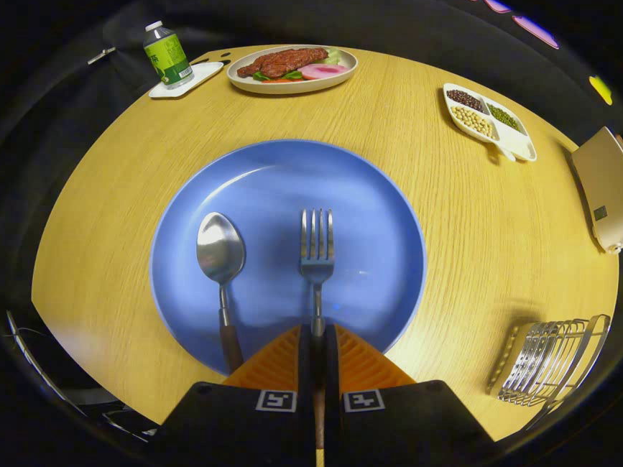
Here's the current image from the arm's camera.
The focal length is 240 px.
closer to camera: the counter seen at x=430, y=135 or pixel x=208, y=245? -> Pixel x=208, y=245.
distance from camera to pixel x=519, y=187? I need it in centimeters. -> 19.4 cm.
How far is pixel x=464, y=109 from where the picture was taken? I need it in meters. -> 0.230 m.
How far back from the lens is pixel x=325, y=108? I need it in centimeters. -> 24.8 cm.
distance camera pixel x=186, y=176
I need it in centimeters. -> 21.8 cm.
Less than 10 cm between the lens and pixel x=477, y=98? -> Nope.
